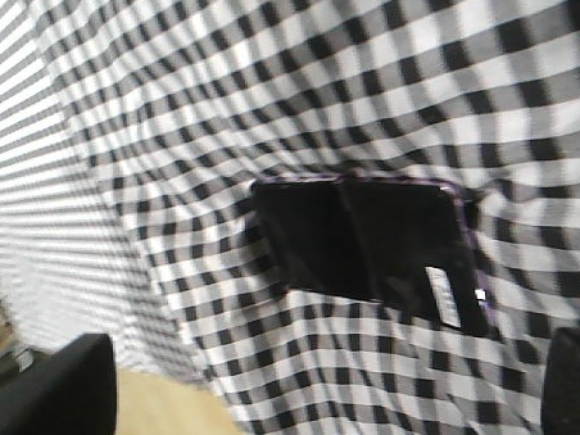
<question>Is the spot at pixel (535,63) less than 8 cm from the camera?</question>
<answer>No.</answer>
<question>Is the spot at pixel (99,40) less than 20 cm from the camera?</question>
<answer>No.</answer>
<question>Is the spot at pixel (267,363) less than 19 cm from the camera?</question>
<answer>No.</answer>
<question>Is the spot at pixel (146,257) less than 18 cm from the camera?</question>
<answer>No.</answer>
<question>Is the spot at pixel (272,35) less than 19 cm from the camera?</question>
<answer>No.</answer>
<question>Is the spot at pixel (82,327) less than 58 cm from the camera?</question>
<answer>No.</answer>
